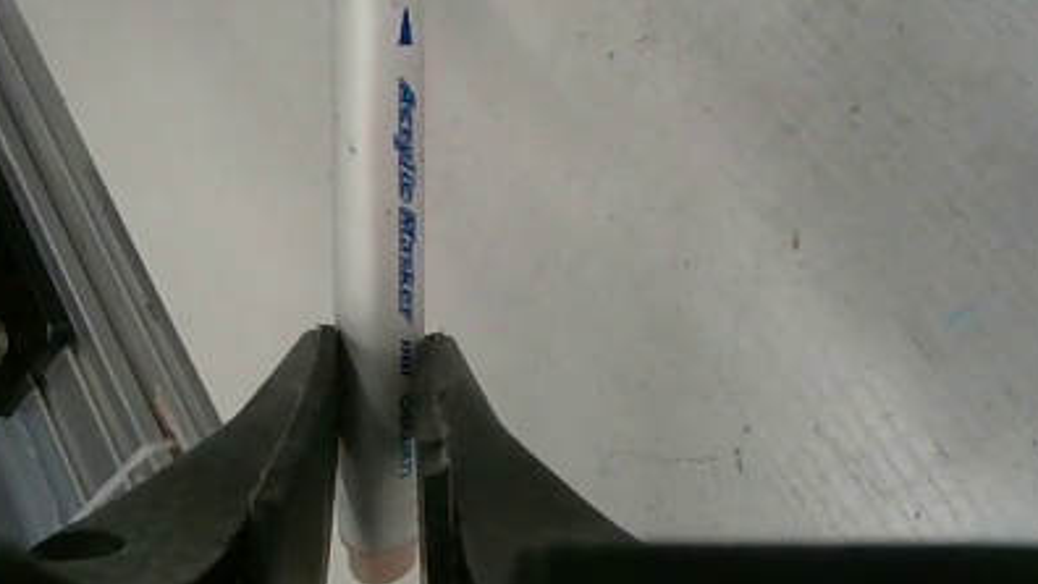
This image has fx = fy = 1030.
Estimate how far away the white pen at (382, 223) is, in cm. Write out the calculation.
True size: about 1.2 cm
Endpoints: (334, 223), (423, 223)
Size in the image = 423 - 334 = 89 px
Distance = focal length * true size / size in the image = 1030 * 1.2 / 89 = 13.9 cm
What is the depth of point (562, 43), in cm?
29.1
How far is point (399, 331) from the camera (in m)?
0.14
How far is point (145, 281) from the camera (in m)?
0.40
